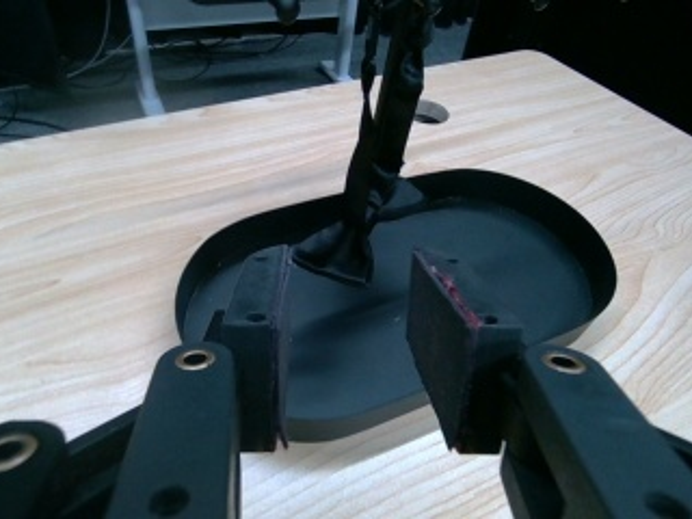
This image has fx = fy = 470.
Prompt: Calculate the distance from the point at (381, 139) to the spot at (251, 491). (in centimetres)
Response: Around 19.3 centimeters.

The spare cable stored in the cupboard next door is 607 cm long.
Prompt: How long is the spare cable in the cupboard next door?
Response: 607 cm

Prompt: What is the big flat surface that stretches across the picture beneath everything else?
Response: A light wood-grain tabletop

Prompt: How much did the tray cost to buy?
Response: I can't tell its price from a photo.

Prompt: Are the camera and the point at (381, 139) less than 40 centimeters apart?
Response: Yes.

Prompt: From where this photo was taken, how far away is the spot at (100, 405)? (in centimetres)
Response: Around 24.4 centimeters.

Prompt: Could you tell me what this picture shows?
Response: A robot gripper's two dark jaws reach toward a black oval tray on a light wooden table, with a dark pole-like object wrapped in black material coming down into the tray.

